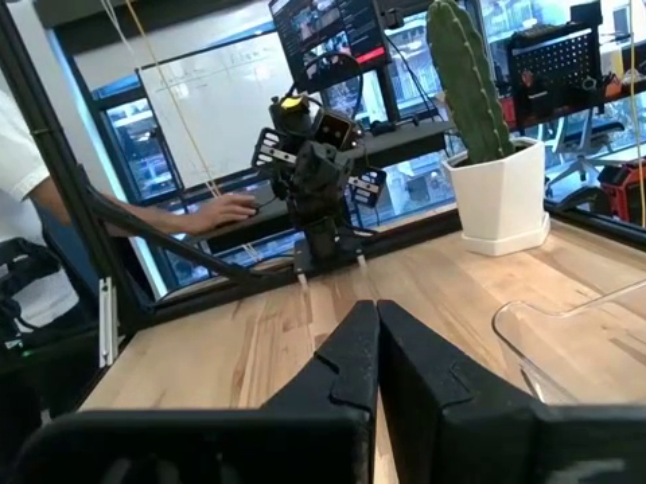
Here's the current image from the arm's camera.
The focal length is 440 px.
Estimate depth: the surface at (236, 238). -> Close to 112.5 cm.
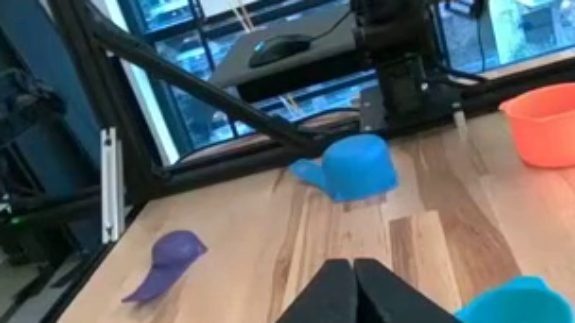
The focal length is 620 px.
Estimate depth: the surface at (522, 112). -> Close to 59.3 cm.
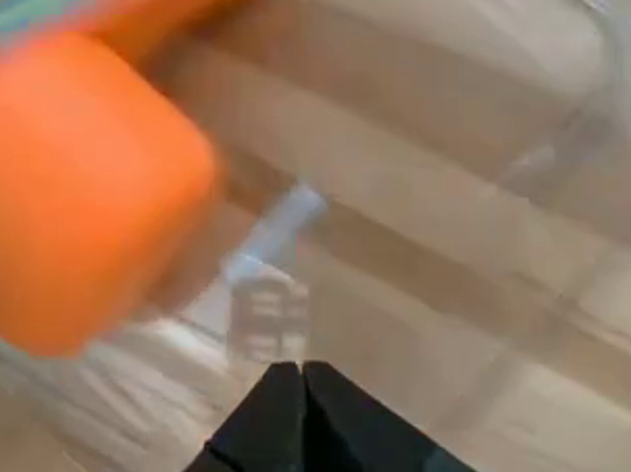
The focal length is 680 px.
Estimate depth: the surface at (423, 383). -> Close to 22.4 cm.
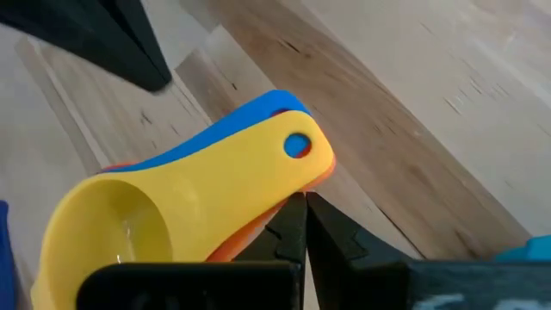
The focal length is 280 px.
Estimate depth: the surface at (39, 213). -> Close to 21.5 cm.
